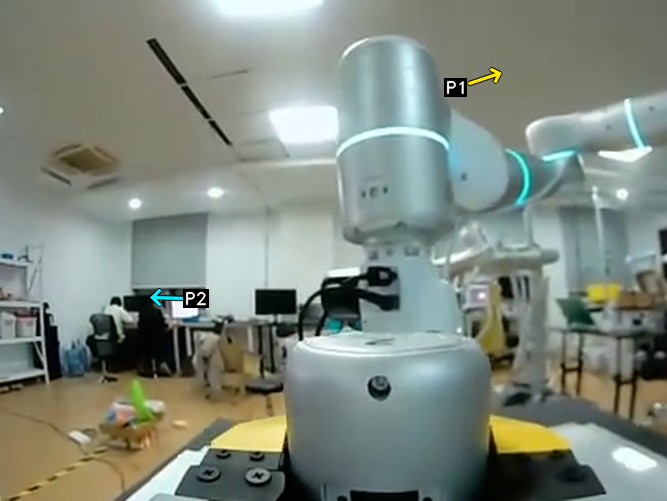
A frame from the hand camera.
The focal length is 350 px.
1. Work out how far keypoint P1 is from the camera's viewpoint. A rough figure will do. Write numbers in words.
Two hundred twenty-two centimetres.
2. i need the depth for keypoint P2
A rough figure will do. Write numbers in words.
Four hundred eighty-four centimetres.
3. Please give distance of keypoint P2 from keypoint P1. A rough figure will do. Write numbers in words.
Five hundred twenty-four centimetres.
